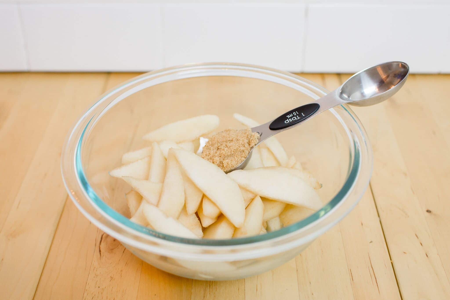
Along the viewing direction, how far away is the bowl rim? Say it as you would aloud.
Thirty-six centimetres
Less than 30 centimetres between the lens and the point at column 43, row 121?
No
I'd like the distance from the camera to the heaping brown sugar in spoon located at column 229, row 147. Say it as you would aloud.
Forty-six centimetres
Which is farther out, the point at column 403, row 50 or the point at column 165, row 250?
The point at column 403, row 50
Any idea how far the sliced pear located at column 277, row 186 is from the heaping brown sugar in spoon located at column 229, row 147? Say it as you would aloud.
Six centimetres
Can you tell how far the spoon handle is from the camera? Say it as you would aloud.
Forty-six centimetres
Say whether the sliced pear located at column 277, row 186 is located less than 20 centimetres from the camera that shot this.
No
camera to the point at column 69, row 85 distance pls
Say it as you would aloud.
Sixty-five centimetres
